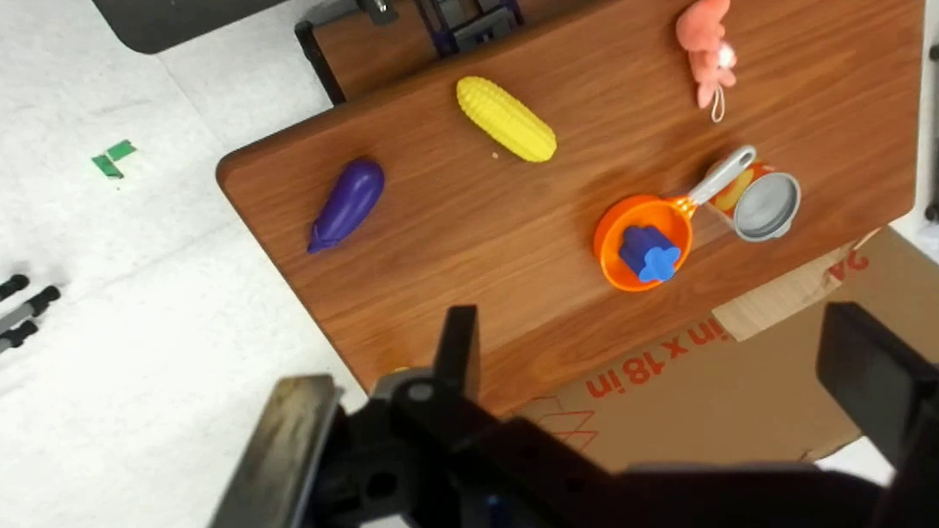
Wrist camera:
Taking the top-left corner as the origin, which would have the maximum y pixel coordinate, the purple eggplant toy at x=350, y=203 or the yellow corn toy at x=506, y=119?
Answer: The purple eggplant toy
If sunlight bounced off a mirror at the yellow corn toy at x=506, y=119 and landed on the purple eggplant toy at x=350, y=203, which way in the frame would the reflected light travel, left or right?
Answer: Left
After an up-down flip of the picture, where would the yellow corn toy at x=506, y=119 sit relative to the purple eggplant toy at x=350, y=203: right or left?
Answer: Right
